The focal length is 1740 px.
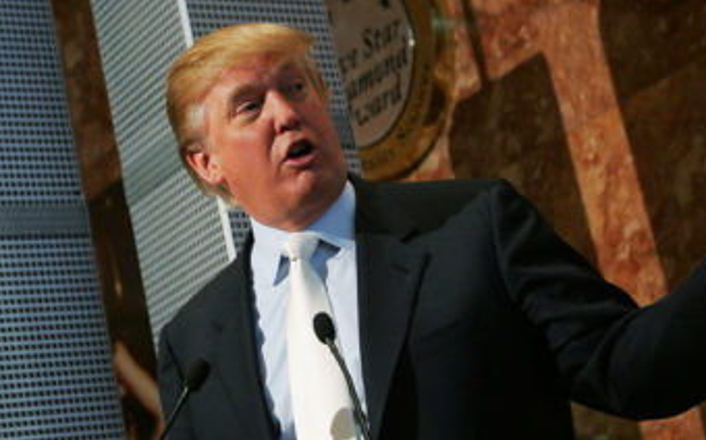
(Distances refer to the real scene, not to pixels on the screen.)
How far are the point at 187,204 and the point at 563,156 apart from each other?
1121 mm

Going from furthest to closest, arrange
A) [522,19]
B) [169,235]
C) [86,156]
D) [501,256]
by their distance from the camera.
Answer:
[86,156] → [522,19] → [169,235] → [501,256]

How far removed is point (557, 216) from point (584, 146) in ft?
0.70

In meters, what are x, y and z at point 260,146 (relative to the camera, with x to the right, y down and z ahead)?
(-0.13, -0.10, 2.41)

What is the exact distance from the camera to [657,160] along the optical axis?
165 inches

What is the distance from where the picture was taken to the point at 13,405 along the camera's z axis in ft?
13.5

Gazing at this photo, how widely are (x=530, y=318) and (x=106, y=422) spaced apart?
86.6 inches

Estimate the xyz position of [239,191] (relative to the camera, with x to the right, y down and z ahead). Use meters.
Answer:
(-0.16, -0.04, 2.48)

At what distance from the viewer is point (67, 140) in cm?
440

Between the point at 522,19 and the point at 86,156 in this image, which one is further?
the point at 86,156

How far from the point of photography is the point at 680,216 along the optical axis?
163 inches

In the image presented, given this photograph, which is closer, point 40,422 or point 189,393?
point 189,393

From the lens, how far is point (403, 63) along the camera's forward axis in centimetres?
509

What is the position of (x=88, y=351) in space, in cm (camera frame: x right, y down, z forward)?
(-65, 32, 427)

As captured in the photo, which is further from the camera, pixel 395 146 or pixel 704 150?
pixel 395 146

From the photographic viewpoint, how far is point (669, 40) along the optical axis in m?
4.16

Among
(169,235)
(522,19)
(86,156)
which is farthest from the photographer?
(86,156)

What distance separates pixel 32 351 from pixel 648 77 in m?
1.63

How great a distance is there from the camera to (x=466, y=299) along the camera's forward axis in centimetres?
226

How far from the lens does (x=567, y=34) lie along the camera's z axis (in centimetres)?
447

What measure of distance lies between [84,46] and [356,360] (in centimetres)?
517

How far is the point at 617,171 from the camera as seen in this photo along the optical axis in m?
4.33

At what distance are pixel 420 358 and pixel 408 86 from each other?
2888 millimetres
